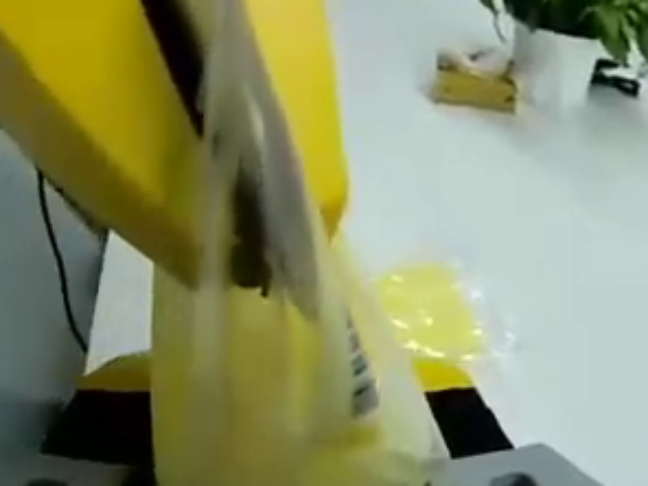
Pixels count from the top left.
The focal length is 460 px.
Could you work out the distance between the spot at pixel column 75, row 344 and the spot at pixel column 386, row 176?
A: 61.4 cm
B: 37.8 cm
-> B: 37.8 cm
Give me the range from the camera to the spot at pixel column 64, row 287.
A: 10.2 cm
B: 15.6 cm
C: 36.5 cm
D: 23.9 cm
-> C: 36.5 cm
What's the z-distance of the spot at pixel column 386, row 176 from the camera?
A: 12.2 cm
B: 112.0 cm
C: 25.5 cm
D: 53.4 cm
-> D: 53.4 cm
